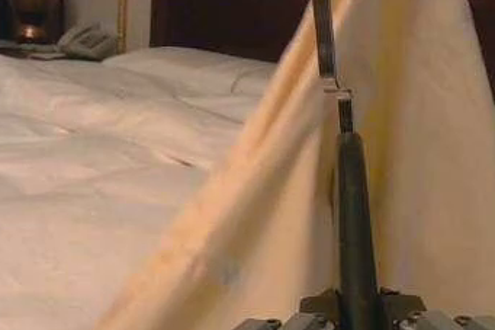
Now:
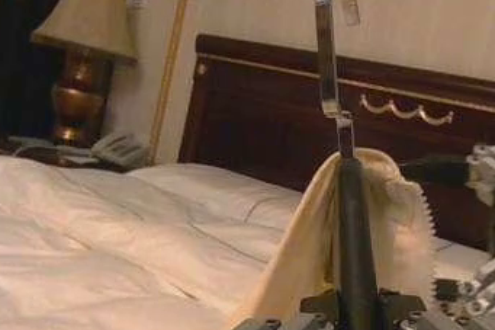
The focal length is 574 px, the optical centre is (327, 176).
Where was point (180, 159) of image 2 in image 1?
[152, 43]
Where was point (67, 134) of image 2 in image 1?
[29, 32]
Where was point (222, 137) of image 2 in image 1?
[192, 16]
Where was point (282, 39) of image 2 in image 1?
out of view
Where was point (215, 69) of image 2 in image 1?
out of view
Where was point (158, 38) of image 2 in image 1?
out of view
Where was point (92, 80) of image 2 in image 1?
out of view
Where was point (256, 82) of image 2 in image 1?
out of view
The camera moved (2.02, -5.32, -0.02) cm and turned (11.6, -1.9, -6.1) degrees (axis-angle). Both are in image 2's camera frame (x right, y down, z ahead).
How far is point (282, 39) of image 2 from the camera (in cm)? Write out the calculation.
Same point in image 1: out of view, so can't triangulate
Depth by eye: about 228.1 cm
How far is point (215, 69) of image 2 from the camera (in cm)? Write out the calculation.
Same point in image 1: out of view, so can't triangulate
Depth by eye: about 236.9 cm
